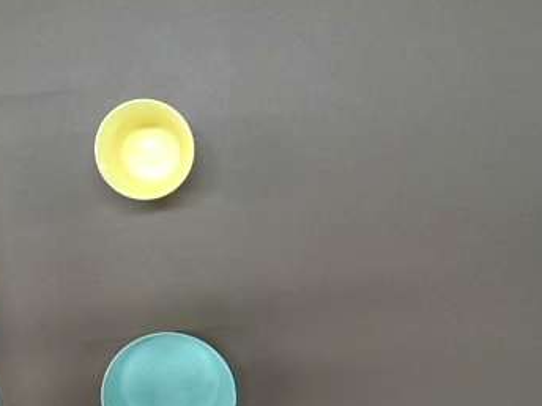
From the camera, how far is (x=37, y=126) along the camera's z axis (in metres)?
0.532

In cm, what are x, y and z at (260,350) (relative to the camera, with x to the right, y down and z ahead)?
(-1.0, 13.9, 56.9)

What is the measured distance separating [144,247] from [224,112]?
0.141m

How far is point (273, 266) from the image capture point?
567mm

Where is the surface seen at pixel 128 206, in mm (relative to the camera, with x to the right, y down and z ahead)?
(-130, 3, 546)

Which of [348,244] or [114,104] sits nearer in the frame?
[114,104]

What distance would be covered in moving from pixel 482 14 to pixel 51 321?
0.474 metres

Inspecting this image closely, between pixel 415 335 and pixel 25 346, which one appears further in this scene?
pixel 415 335

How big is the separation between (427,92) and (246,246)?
0.211 metres

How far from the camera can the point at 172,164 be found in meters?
0.547

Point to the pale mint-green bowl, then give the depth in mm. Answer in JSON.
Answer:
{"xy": [169, 397], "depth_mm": 561}

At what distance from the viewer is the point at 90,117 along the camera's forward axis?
538mm

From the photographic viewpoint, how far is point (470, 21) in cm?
58.0

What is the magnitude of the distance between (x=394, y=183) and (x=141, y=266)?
243 millimetres

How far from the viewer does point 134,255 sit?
0.549 m

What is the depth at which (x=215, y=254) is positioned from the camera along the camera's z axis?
559 millimetres

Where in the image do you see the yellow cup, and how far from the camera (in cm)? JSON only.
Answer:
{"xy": [144, 150], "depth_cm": 54.3}

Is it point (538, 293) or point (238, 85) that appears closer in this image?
point (238, 85)

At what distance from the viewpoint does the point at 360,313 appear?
0.580 m
